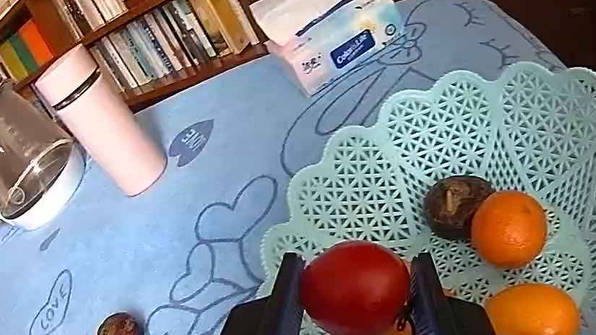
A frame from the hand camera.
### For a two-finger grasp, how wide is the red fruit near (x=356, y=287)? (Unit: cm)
Somewhere near 2.6 cm.

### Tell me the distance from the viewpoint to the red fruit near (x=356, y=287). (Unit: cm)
Somewhere near 10.5 cm.

